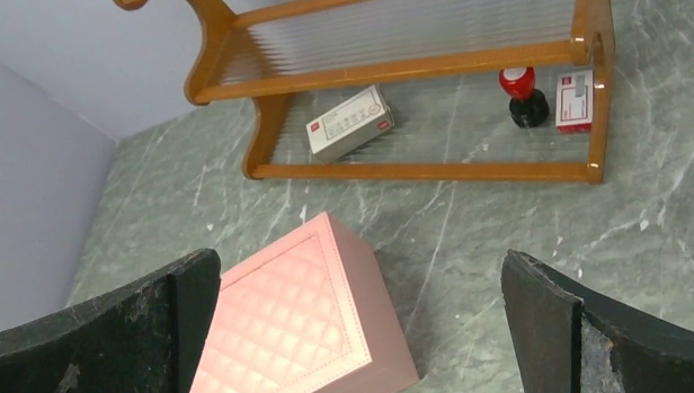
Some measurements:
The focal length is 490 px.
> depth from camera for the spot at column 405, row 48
approx. 53.0 cm
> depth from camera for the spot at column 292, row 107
approx. 80.3 cm
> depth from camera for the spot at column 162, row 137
approx. 97.3 cm
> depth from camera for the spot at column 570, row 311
approx. 9.3 cm
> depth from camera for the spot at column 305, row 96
approx. 79.8 cm
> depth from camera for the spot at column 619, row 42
approx. 55.0 cm
